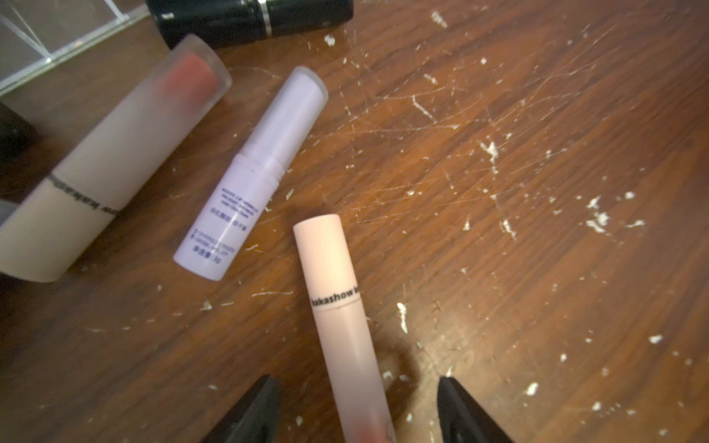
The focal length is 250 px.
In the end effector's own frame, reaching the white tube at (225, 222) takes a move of 4.5 cm to the left, 5.4 cm up and 1.8 cm forward.
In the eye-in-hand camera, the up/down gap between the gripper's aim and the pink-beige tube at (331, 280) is 3.5 cm up.
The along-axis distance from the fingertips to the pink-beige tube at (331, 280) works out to 1.2 cm.
